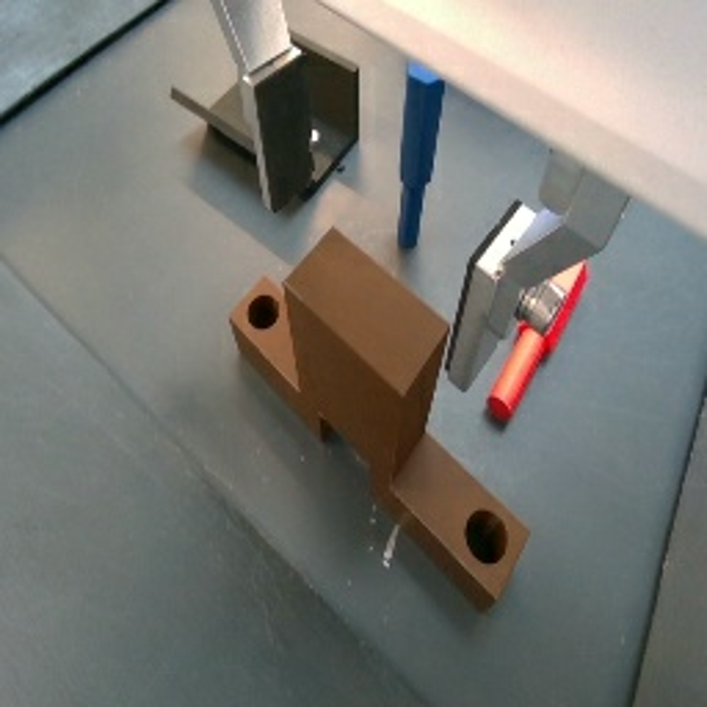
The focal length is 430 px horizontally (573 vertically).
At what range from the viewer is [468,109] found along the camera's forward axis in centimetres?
36.9

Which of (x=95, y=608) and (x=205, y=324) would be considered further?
(x=205, y=324)

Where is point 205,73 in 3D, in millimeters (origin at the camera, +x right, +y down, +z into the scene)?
(-131, -197, 400)

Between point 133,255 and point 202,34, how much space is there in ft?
0.715

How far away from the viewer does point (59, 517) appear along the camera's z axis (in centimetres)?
17.7

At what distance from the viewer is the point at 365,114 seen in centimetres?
37.0

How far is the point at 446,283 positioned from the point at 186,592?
210 mm

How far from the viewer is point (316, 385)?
20.5 cm

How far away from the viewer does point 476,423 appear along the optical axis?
25.3 centimetres

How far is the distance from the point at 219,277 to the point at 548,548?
23.9 centimetres

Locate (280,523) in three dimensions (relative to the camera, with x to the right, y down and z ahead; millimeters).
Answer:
(-35, 69, 232)

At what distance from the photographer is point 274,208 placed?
0.163 meters

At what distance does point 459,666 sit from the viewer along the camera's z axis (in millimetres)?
203

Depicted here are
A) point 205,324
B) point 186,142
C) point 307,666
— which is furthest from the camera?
point 186,142

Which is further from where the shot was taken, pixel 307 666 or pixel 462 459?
pixel 462 459

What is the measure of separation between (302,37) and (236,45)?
0.751 ft

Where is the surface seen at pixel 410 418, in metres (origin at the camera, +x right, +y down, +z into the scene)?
(0.026, 0.020, 0.174)

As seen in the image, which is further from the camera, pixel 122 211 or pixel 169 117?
pixel 169 117

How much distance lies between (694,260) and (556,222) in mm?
286

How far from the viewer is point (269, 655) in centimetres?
17.4

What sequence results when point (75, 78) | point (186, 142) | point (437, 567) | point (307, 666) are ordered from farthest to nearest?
1. point (75, 78)
2. point (186, 142)
3. point (437, 567)
4. point (307, 666)

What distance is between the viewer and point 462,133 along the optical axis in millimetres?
356

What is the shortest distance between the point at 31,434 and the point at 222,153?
0.725 ft
